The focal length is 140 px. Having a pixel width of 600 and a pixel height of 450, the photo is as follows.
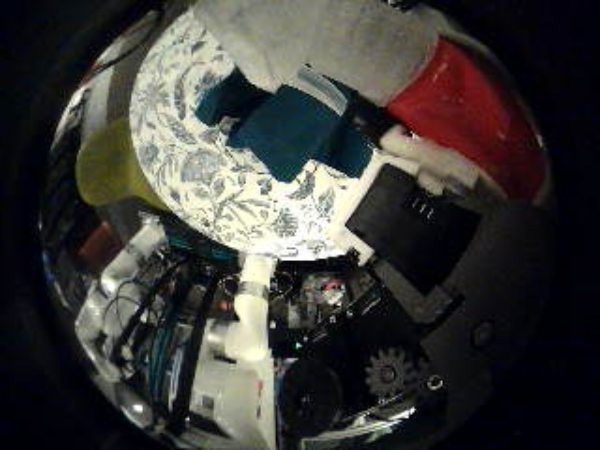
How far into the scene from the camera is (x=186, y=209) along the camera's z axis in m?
0.311

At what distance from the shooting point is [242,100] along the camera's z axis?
155mm

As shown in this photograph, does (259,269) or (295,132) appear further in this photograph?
(259,269)

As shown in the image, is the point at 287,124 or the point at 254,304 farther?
the point at 254,304

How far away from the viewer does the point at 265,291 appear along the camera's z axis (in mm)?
382

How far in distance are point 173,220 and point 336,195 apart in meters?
0.551

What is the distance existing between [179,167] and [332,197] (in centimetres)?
36.5

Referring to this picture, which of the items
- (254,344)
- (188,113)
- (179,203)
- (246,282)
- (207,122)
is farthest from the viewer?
(246,282)

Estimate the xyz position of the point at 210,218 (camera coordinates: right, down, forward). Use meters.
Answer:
(-0.228, -0.010, 0.331)

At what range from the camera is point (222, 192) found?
0.967ft

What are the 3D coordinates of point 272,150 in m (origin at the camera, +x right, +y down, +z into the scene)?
(-0.037, -0.099, 0.183)

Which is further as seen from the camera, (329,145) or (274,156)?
(329,145)

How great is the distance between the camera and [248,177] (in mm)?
280

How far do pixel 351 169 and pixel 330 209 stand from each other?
0.368 ft

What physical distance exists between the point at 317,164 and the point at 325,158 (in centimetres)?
2.2

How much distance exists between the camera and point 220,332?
248mm

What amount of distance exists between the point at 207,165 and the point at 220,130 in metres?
0.081

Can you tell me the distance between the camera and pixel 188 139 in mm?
222

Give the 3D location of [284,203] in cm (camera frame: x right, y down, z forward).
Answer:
(-3.5, -4.3, 31.8)

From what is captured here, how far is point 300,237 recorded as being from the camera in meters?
0.373

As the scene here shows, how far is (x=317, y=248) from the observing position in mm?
397

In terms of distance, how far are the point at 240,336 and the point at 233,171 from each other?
1.213 ft

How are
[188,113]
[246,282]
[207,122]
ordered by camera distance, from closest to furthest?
1. [207,122]
2. [188,113]
3. [246,282]
